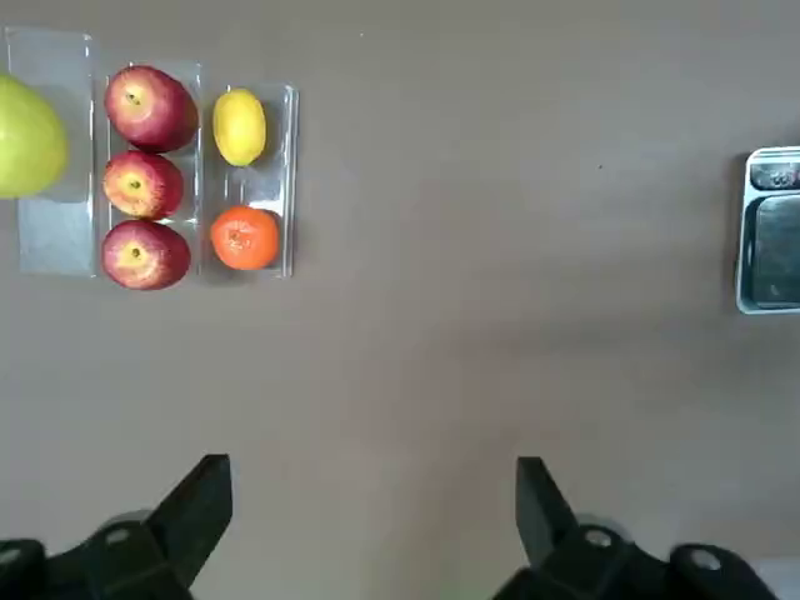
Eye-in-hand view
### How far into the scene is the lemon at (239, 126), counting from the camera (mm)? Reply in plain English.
The lemon at (239, 126) appears at a camera distance of 531 mm.

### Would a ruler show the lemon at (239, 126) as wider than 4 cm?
Yes

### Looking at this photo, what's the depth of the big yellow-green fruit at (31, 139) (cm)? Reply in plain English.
Along the camera's viewing axis, the big yellow-green fruit at (31, 139) is 40.7 cm out.

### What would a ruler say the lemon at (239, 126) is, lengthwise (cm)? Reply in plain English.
Measured end to end, the lemon at (239, 126) is approximately 8.3 cm.

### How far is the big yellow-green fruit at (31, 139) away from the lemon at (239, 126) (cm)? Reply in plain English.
distance from the big yellow-green fruit at (31, 139) to the lemon at (239, 126) is roughly 19.1 cm

